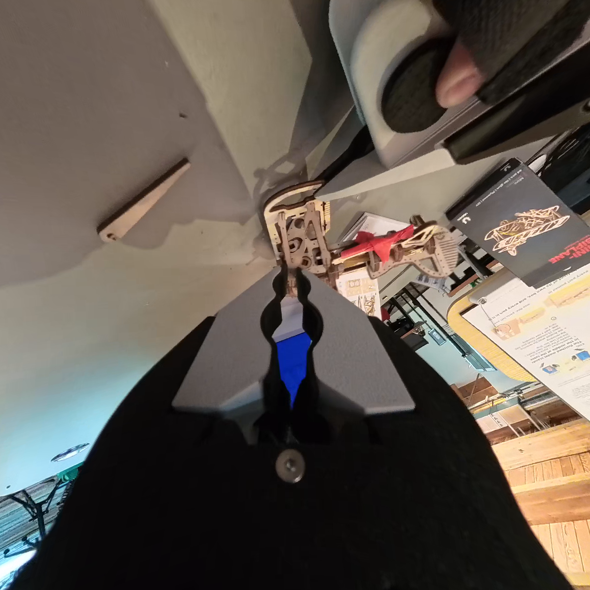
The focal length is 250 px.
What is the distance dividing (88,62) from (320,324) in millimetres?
106

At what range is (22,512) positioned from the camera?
254.0cm

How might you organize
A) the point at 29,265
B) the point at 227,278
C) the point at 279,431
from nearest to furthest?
1. the point at 29,265
2. the point at 279,431
3. the point at 227,278

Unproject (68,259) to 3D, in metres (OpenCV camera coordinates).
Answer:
(-0.103, -0.016, 0.113)

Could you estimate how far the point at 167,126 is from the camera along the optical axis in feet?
0.305

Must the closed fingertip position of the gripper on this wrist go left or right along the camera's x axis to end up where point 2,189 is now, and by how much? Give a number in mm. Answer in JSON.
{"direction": "left", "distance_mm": 96}

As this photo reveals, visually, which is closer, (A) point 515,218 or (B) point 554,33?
(B) point 554,33

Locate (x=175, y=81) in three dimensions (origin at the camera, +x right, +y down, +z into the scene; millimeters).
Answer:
(-41, -73, 84)

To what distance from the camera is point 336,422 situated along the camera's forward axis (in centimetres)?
7.1

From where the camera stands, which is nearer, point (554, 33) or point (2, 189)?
point (554, 33)

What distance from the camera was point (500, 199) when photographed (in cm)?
31.8

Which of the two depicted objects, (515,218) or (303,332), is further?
(303,332)

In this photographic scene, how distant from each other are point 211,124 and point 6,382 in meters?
0.196

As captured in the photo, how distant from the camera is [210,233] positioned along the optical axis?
0.481 ft

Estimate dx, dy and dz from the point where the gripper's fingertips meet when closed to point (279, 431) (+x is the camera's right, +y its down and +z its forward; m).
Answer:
(-0.010, 0.108, 0.017)

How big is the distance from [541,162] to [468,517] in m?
0.593

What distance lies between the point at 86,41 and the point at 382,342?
0.123 metres

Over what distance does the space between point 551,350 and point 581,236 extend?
0.759 ft

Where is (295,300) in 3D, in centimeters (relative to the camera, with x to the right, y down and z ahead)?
(0.1, 0.8, 31.0)

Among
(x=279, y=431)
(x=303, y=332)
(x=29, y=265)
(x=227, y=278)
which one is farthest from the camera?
(x=303, y=332)

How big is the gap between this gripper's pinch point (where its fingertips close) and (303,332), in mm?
323

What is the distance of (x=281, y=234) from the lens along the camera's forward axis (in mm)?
155

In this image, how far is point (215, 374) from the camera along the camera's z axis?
0.239ft

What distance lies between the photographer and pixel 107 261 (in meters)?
0.124

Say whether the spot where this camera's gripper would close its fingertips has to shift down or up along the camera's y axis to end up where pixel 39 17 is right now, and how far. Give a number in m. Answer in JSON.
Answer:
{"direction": "up", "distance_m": 0.053}

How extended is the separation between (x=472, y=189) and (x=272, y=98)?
13.87 inches

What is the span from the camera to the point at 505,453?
164.43 inches
